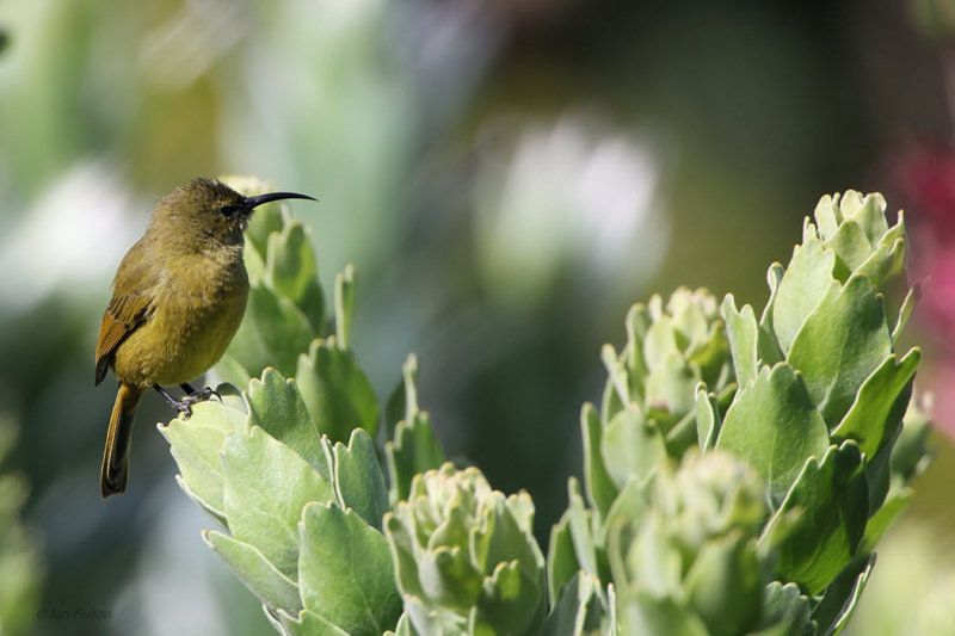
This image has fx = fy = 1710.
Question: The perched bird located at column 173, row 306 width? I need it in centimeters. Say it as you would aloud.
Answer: Four centimetres.

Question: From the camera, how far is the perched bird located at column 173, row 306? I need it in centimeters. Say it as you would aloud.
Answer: Fifty-six centimetres.

